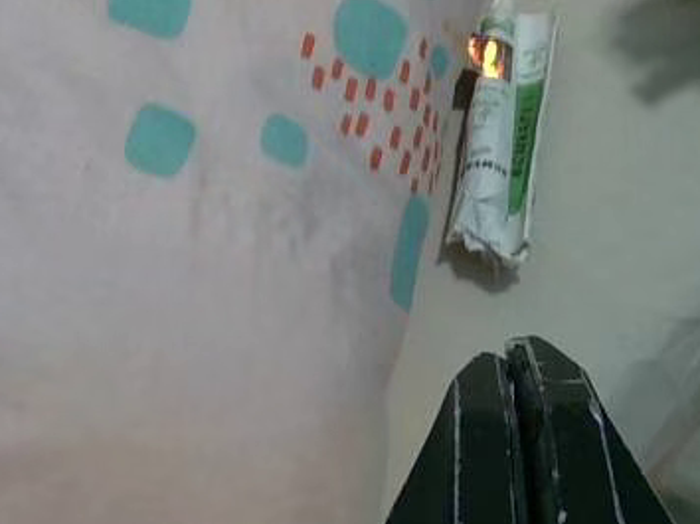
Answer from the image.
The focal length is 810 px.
how far past the spot at pixel 178,382 is the spot at pixel 489,155, depth-wise
A. 11.2 cm
B. 18.0 cm

A

What's the as-the-crow-flies distance from the spot at pixel 178,382 to the spot at pixel 489,155?
A. 16.6 cm
B. 25.9 cm

A

what is distance of the spot at pixel 574,117 to the camera
A. 23.4 cm
B. 36.2 cm

B

